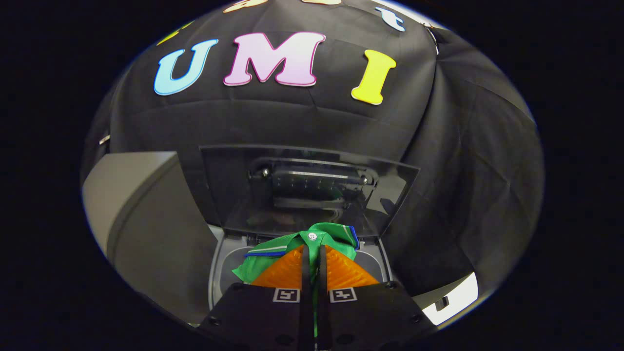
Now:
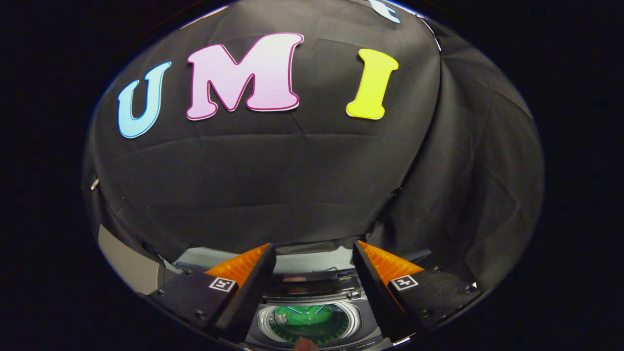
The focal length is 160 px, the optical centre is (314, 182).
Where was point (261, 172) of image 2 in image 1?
[275, 135]
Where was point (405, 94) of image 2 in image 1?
[402, 86]
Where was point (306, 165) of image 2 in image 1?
[314, 134]
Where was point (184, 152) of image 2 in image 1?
[212, 112]
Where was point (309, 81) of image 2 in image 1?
[326, 68]
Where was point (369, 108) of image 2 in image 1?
[370, 95]
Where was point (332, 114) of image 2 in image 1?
[340, 94]
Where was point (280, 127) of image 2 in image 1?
[298, 99]
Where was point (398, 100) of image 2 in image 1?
[394, 91]
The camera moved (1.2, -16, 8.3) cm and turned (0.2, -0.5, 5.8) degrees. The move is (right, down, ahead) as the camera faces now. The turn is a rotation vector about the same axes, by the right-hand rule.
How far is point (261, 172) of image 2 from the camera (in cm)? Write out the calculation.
In image 1: (275, 135)
Lens distortion: too large to triangulate
Depth by eye ≈ 53.5 cm
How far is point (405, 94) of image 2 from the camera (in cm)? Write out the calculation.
In image 1: (402, 86)
Lens distortion: too large to triangulate
Depth by eye ≈ 43.2 cm
